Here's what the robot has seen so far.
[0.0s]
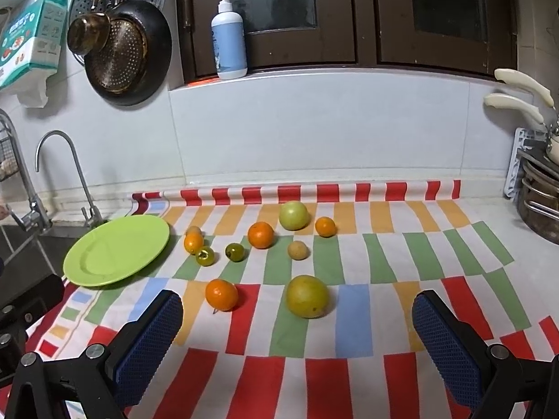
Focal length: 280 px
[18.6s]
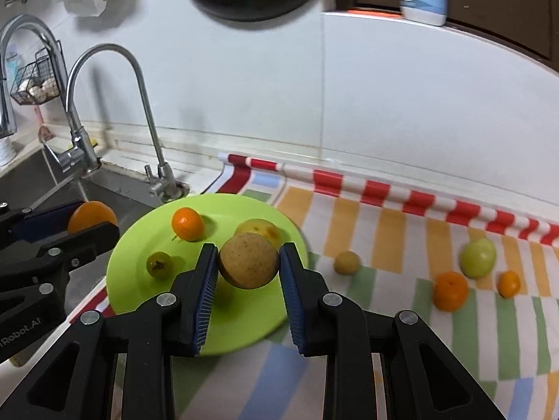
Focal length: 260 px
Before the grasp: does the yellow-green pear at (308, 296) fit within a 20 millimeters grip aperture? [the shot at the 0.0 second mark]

no

